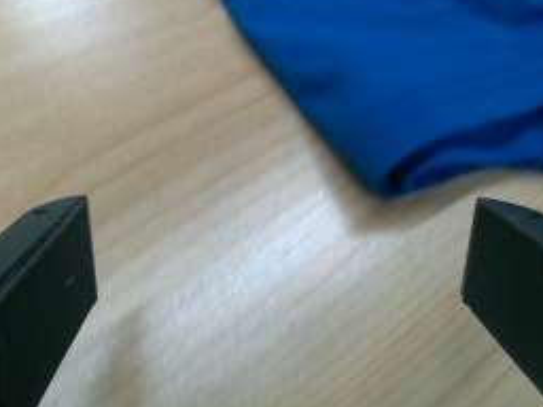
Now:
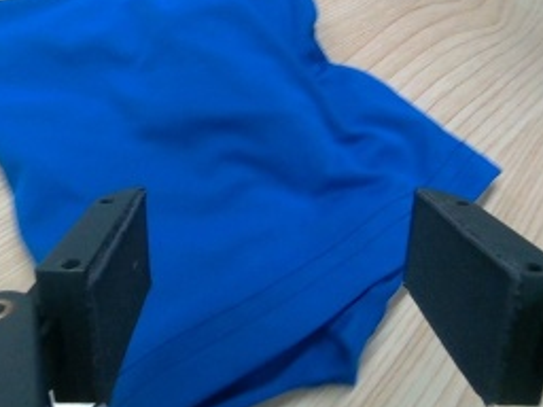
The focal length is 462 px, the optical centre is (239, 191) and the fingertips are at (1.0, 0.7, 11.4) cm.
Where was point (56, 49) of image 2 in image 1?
out of view
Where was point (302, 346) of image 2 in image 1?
[525, 122]
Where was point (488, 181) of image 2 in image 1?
out of view
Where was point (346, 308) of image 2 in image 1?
out of view
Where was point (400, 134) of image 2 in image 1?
out of view
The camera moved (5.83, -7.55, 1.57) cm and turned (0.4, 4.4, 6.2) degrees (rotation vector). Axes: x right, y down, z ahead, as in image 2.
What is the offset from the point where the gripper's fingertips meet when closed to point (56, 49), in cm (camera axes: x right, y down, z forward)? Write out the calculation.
In image 1: out of view, so can't triangulate
Depth by eye ≈ 21.0 cm
Right of the camera = (x − centre x) × depth ÷ focal length = (56 − 239) × 21.0 ÷ 462 = -8.3 cm
Down from the camera = (y − centre y) × depth ÷ focal length = (49 − 191) × 21.0 ÷ 462 = -6.5 cm
Offset = (right, down, depth) − fingertips = (-8.3, -6.5, 21.0) − (1.0, 0.7, 11.4) = (-9.3, -7.2, 9.6) cm
Between the fingers? no
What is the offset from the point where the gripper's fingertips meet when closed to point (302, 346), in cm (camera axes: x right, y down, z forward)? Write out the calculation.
In image 1: (525, 122)
Lens distortion: small
With the camera's turn undone = (525, 122) rotated by (-0.4, -4.4, -6.2) degrees = (469, 101)
Parallax in y = 101 − 346 = -245 px
Pixels from centre = 101 − 191 = -90 px
Depth = (focal length × move down − pixels from centre × move ahead) ÷ parallax = (462 × (-7.55) − (-90) × 1.57) ÷ (-245) = (-3488.1 − (-141.3)) ÷ (-245) = -3346.8 ÷ (-245) = 13.7 cm
Right of the camera = (x − centre x) × depth ÷ focal length = (302 − 239) × 13.7 ÷ 462 = 1.9 cm
Down from the camera = (y − centre y) × depth ÷ focal length = (346 − 191) × 13.7 ÷ 462 = 4.6 cm
Offset = (right, down, depth) − fingertips = (1.9, 4.6, 13.7) − (1.0, 0.7, 11.4) = (0.9, 3.9, 2.3) cm
Between the fingers? no
